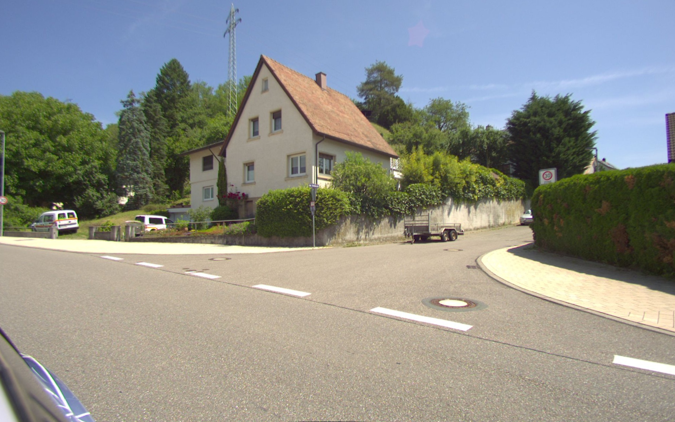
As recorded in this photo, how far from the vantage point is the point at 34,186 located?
33655 mm

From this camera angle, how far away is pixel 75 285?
7.76 m

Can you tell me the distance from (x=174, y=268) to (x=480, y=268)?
8.51 metres

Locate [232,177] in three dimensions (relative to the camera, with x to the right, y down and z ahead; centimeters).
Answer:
(-672, -212, 2367)

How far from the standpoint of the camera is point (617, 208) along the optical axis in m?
8.45

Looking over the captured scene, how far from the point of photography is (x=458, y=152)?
117 ft

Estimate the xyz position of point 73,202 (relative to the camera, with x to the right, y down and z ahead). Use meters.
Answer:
(-26.80, -0.75, 36.31)

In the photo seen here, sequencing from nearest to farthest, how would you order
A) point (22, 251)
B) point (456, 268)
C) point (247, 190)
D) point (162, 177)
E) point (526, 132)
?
point (456, 268) < point (22, 251) < point (247, 190) < point (526, 132) < point (162, 177)

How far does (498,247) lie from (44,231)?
31111mm

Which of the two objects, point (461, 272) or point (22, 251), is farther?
point (22, 251)

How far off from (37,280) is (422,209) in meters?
18.5

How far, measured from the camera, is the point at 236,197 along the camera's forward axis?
74.8 feet

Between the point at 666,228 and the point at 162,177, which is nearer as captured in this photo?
the point at 666,228

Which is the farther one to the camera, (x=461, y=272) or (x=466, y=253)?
(x=466, y=253)

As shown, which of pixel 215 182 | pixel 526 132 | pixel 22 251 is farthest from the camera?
pixel 526 132

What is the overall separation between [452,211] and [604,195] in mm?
15078

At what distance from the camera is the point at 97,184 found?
36.4 meters

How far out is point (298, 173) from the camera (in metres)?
20.0

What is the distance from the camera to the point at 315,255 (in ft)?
44.2

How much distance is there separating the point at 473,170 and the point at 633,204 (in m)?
17.5

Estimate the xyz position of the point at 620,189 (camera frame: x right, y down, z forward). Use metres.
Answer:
(6.86, -0.48, 8.36)

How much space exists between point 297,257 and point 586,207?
8913 mm

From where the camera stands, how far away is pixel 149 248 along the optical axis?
638 inches
